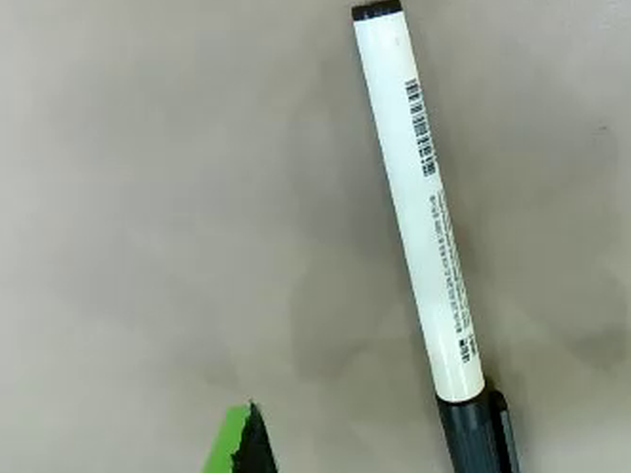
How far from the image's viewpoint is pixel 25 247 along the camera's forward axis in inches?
6.55

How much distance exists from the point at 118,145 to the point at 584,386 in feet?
0.403

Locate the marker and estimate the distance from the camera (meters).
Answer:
[422,261], 0.142 meters

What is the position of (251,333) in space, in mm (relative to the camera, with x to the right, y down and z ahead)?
(-15, 23, 164)

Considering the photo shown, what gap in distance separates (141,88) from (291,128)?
34 millimetres

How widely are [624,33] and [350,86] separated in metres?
0.056

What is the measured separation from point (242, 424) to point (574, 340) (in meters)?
0.078

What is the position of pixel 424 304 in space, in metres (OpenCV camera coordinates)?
(0.023, 0.015, 0.146)

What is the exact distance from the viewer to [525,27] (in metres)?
0.125

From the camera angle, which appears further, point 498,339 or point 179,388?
point 179,388

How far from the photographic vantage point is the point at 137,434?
185 mm

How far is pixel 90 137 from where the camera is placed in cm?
15.1

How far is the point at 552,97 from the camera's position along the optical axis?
5.10 inches

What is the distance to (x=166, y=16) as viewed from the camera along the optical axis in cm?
13.7

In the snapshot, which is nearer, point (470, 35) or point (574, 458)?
point (470, 35)

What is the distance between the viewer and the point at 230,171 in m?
0.148

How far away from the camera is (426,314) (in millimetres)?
147

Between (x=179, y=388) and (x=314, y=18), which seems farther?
(x=179, y=388)
